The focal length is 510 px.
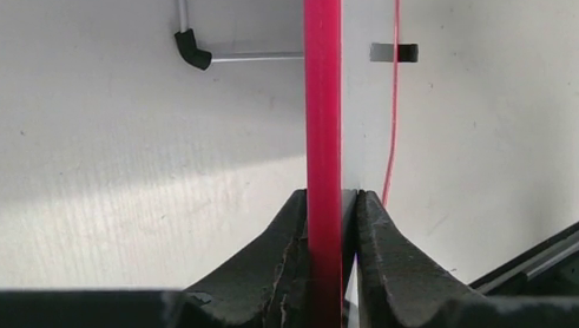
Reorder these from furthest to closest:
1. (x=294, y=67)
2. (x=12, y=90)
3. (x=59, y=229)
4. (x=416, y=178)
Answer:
(x=416, y=178) → (x=294, y=67) → (x=59, y=229) → (x=12, y=90)

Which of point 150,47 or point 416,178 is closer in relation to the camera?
point 150,47

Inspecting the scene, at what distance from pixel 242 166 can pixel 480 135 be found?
0.228 metres

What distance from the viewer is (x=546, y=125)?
1.570 ft

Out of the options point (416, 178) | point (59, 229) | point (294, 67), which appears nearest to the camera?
point (59, 229)

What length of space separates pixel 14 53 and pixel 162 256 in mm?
135

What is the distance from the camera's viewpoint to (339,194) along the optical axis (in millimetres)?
95

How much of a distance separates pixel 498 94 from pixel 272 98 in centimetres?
22.6

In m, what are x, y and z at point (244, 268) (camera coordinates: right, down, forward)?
(-0.007, 0.018, 0.090)

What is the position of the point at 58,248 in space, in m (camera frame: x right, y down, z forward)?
(-0.118, 0.043, 0.280)

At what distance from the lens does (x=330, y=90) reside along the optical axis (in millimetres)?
90

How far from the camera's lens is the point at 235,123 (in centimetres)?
30.7

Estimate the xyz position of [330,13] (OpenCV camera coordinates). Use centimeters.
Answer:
(0.7, -2.5, 8.5)

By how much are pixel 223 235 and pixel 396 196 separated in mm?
147

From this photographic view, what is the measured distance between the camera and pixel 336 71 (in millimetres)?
89

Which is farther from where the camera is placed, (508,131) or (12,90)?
(508,131)

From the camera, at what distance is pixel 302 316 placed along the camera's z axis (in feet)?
0.281

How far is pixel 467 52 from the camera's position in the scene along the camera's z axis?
397 mm

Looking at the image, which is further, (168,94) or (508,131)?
(508,131)

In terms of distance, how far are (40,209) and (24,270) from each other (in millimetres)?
33

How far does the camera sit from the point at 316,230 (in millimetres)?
97

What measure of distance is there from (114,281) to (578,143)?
18.38 inches

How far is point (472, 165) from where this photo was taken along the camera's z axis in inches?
17.29
